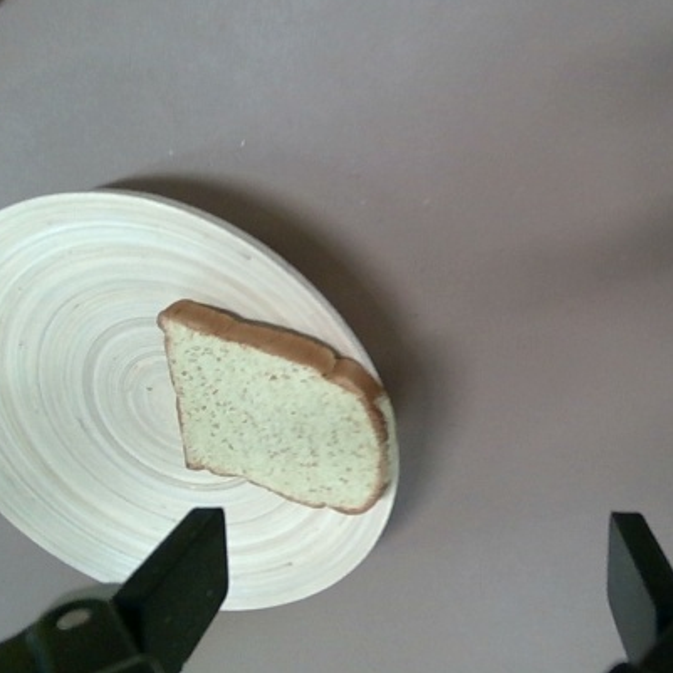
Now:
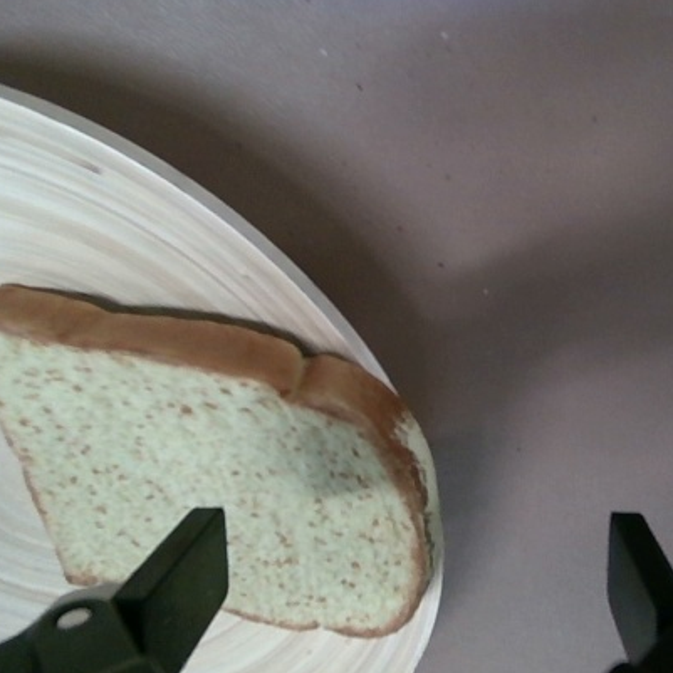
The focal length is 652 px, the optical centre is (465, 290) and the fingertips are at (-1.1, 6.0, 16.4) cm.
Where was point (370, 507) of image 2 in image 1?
[358, 438]
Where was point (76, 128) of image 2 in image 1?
[242, 239]
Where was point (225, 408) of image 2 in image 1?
[294, 379]
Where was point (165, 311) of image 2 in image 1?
[267, 325]
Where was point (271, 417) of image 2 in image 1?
[315, 386]
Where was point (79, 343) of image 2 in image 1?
[225, 337]
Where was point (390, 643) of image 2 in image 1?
[364, 524]
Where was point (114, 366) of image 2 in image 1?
[241, 351]
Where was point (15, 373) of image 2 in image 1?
[187, 347]
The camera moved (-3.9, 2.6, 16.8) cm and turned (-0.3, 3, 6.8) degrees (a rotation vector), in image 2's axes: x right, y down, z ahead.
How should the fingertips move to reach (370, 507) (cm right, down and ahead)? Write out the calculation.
In image 1: (358, 438)
Lens distortion: small
Corrected for the turn = (358, 438) rotated by (0.3, -3, -6.8) degrees = (341, 450)
Parallax in y = 450 - 507 = -57 px
Pixels from centre = 450 - 290 = 160 px
Depth = (focal length * move down - pixels from centre * move ahead) / parallax = (652 * 2.6 - 160 * 16.8) / (-57) = (1695.2 - 2688) / (-57) = -992.8 / (-57) = 17.4 cm
Right of the camera = (x - centre x) * depth / focal length = (370 - 465) * 17.4 / 652 = -2.5 cm
Down from the camera = (y - centre y) * depth / focal length = (507 - 290) * 17.4 / 652 = 5.8 cm
Offset = (right, down, depth) - fingertips = (-2.5, 5.8, 17.4) - (-1.1, 6.0, 16.4) = (-1.4, -0.2, 1.0) cm
Would the fingertips close on that exact spot? maybe
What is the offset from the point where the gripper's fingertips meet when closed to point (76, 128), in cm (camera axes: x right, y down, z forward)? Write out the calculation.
In image 1: (242, 239)
Lens distortion: small
Corrected for the turn = (242, 239) rotated by (0.3, -3, -6.8) degrees = (198, 264)
Parallax in y = 264 - 128 = 136 px
Pixels from centre = 264 - 290 = -26 px
Depth = (focal length * move down - pixels from centre * move ahead) / parallax = (652 * 2.6 - (-26) * 16.8) / 136 = (1695.2 - (-436.8)) / 136 = 2132 / 136 = 15.7 cm
Right of the camera = (x - centre x) * depth / focal length = (76 - 465) * 15.7 / 652 = -9.4 cm
Down from the camera = (y - centre y) * depth / focal length = (128 - 290) * 15.7 / 652 = -3.9 cm
Offset = (right, down, depth) - fingertips = (-9.4, -3.9, 15.7) - (-1.1, 6.0, 16.4) = (-8.3, -9.9, -0.7) cm
Would the fingertips close on that exact spot? no
